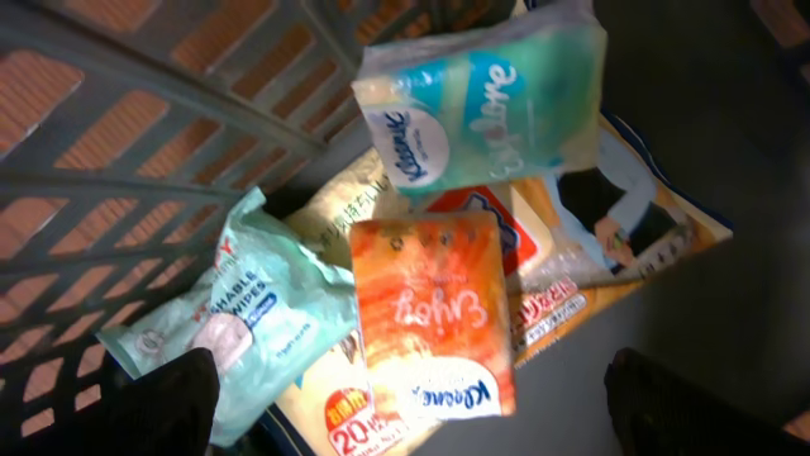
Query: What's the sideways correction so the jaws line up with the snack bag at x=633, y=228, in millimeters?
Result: 90 millimeters right
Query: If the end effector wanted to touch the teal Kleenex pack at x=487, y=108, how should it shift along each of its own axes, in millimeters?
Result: 25 millimeters right, 50 millimeters up, 59 millimeters forward
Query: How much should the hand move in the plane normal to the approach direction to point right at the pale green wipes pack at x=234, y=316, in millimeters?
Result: 69 millimeters left, 33 millimeters down
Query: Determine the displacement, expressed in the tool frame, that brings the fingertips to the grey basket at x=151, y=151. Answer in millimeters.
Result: 67 millimeters left, 43 millimeters up, 35 millimeters forward
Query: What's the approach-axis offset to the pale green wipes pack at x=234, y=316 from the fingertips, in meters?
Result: 0.063 meters
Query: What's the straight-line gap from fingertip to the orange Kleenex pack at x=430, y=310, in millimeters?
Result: 49 millimeters
